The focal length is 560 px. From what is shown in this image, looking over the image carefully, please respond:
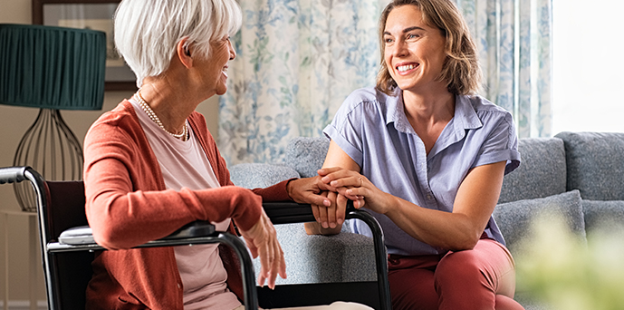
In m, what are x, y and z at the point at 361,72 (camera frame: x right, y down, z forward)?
(0.24, -0.41, 2.76)

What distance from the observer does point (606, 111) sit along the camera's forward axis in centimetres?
294

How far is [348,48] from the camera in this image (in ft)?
8.93

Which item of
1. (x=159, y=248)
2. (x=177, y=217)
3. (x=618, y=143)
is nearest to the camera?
(x=177, y=217)

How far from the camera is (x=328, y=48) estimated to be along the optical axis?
272 centimetres

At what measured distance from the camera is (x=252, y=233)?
950 mm

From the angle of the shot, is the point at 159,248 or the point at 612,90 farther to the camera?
the point at 612,90

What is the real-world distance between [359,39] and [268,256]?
1937mm

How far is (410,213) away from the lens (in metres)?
1.36

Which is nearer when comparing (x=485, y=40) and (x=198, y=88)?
(x=198, y=88)

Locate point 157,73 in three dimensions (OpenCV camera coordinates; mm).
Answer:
(-304, -159, 1099)

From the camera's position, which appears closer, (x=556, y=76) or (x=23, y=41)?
(x=23, y=41)

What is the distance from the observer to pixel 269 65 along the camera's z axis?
268cm

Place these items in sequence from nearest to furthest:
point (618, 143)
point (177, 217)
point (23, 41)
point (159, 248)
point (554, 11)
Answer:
point (177, 217), point (159, 248), point (23, 41), point (618, 143), point (554, 11)

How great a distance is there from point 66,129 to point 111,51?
0.43 metres

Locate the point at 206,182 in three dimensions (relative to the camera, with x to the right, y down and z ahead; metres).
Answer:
(-0.23, 0.06, 1.21)

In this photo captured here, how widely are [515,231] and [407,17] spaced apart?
911mm

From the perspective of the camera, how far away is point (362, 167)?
1588mm

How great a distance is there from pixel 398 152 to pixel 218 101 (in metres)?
1.41

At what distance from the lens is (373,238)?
1.30m

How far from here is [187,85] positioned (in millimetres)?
1133

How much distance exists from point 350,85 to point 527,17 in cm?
92

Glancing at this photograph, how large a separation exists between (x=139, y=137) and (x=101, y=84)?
1.17 metres
